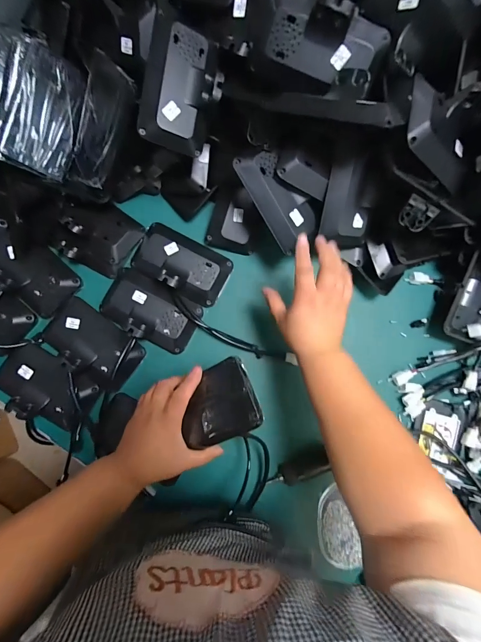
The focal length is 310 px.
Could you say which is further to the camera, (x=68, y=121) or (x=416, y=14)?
(x=68, y=121)

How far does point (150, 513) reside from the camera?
18.68 inches

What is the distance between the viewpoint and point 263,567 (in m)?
0.299

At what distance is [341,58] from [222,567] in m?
0.579

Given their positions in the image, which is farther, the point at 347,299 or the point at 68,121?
the point at 68,121

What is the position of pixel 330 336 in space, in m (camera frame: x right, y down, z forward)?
(0.112, 0.019, 0.392)

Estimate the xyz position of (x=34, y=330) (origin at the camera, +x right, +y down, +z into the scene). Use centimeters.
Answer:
(-35.2, 1.7, 54.1)

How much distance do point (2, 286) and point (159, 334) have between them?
257 mm

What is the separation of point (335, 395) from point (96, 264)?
1.420 feet

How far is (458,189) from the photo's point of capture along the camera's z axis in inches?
17.13

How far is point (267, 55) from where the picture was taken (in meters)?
0.397

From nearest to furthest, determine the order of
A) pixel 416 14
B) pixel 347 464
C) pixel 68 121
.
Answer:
pixel 347 464 → pixel 416 14 → pixel 68 121

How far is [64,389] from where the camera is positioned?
525 millimetres

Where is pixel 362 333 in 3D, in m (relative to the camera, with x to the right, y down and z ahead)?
(0.218, 0.023, 0.559)

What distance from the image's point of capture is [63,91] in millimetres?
464

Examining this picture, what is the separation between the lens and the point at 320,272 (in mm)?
390

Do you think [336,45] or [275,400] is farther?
[275,400]

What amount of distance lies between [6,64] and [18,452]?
1.418 meters

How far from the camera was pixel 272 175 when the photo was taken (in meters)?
0.435

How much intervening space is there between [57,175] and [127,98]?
0.565 ft

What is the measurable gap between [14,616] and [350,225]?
572mm

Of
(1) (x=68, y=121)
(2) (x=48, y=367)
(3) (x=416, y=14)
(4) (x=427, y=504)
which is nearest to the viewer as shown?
(4) (x=427, y=504)

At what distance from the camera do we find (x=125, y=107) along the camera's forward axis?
0.407 metres
